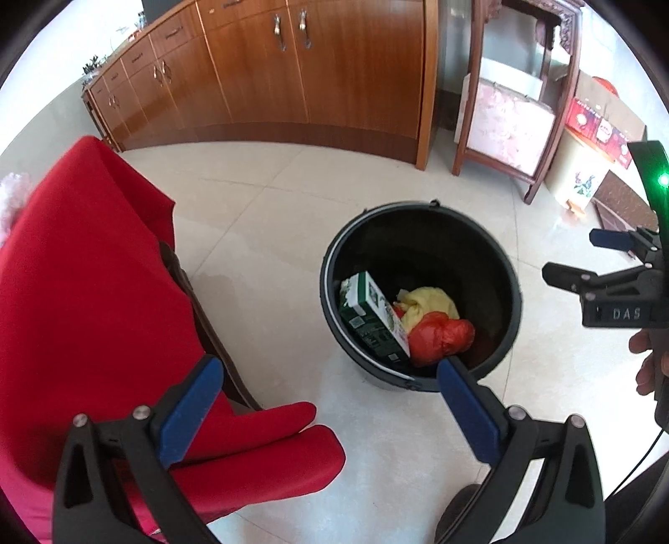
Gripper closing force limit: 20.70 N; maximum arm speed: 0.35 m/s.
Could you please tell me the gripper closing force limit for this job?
The gripper closing force limit is 20.70 N.
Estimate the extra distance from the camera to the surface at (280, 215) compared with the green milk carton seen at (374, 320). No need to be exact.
40 cm.
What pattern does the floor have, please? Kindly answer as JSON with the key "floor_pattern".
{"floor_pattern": "square tiles with thin grout lines"}
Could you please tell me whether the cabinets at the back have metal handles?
Yes, they do.
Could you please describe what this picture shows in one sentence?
A wide-angle view from a gripper shows a black bucket holding a few items on a pale tiled floor, with a red cloth-covered piece of furniture on the left and wooden cabinets behind.
